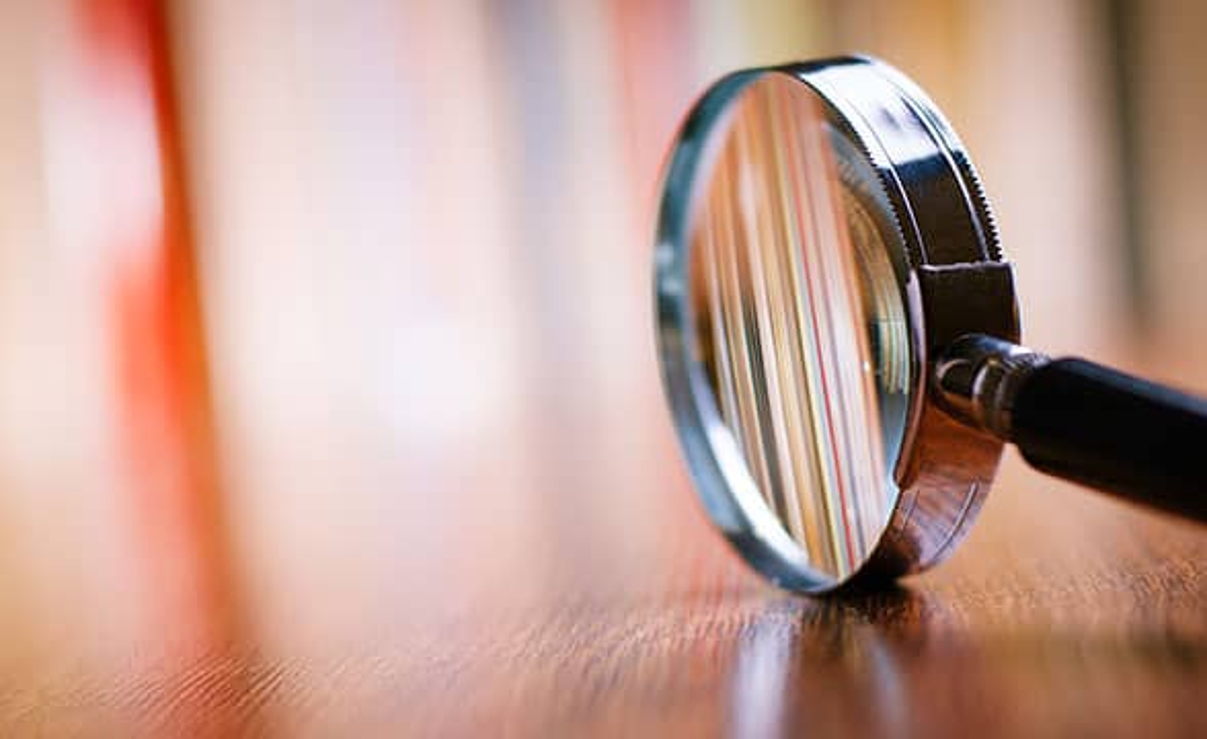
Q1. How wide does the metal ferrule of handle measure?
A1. 1.1 centimetres

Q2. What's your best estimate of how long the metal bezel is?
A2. 7.3 centimetres

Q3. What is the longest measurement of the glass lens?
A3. 7.6 centimetres

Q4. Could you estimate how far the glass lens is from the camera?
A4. 37.3 centimetres

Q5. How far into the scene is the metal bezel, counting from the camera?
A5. 33.4 centimetres

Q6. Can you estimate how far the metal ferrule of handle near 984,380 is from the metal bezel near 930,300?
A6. 1.6 centimetres

